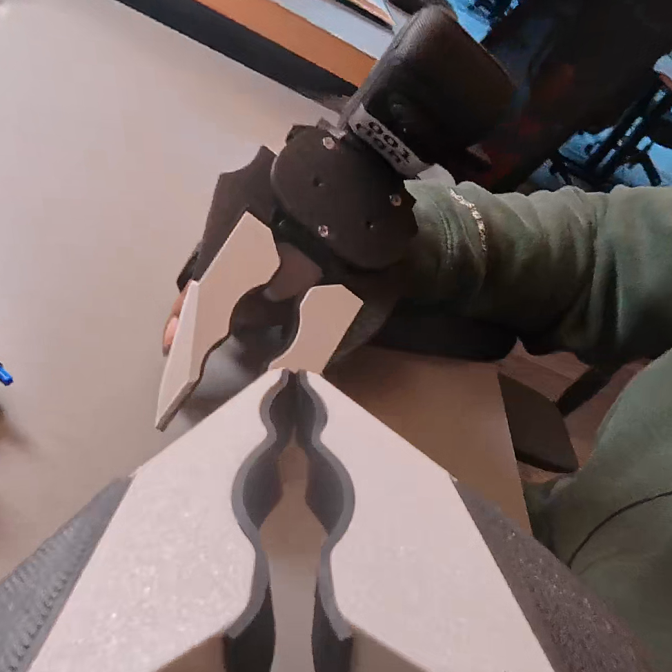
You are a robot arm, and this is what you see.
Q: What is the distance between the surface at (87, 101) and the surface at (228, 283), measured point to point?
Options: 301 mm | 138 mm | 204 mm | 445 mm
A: 301 mm
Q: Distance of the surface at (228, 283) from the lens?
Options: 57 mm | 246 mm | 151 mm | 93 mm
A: 246 mm
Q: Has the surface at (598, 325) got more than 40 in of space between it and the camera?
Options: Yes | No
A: No
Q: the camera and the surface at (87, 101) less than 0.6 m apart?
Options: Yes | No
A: Yes
